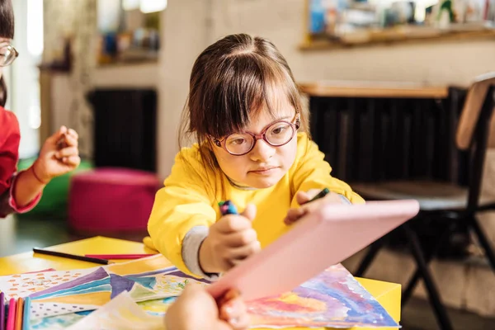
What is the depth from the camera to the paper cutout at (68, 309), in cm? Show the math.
Opposite edges: (29, 311), (97, 309)
Actual span across the view ≈ 7.7 cm
Apparent span = √((97 − 29)² + (311 − 309)²) = 68 px
Focal length ≈ 560 px
Depth = focal length × actual span / apparent span = 560 × 7.7 / 68 = 63.4 cm
